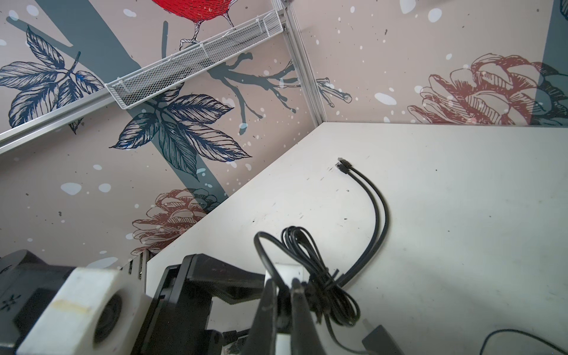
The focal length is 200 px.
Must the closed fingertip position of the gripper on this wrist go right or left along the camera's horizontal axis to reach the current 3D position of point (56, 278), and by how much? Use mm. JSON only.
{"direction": "left", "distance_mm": 96}

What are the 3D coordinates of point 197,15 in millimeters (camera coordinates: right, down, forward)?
(-234, -407, 545)

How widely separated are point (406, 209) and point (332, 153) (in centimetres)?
26.8

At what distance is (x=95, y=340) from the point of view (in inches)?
3.28

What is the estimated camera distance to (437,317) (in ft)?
0.688

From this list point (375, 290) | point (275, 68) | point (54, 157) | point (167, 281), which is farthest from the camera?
point (275, 68)

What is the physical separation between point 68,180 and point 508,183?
854 mm

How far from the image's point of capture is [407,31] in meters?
0.452

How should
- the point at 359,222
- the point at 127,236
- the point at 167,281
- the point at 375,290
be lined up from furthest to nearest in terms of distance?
the point at 127,236
the point at 359,222
the point at 375,290
the point at 167,281

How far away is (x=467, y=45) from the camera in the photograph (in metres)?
0.389

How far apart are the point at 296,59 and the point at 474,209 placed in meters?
0.648

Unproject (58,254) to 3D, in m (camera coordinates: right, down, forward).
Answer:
(-0.551, 0.184, 0.488)

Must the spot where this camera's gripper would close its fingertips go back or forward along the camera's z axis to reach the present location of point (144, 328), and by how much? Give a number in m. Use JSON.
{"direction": "forward", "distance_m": 0.044}

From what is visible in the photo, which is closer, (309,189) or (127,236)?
(309,189)

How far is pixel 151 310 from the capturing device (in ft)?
0.477

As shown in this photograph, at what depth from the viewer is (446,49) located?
0.416 metres

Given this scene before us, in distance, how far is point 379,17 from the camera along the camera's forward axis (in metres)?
0.478

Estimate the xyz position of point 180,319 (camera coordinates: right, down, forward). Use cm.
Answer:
(-7.3, 9.7, 14.2)

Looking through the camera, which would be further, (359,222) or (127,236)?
(127,236)

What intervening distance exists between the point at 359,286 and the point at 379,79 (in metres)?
0.515

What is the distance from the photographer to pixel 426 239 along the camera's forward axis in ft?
0.903

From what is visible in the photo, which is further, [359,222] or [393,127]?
[393,127]

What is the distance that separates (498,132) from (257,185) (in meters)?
0.538

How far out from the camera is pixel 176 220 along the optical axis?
2.020 feet

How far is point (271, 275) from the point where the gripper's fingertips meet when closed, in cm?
1.1

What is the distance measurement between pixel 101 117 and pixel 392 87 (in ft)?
2.439

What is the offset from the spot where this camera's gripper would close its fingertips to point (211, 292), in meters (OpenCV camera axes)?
(-0.061, 0.046, 0.079)
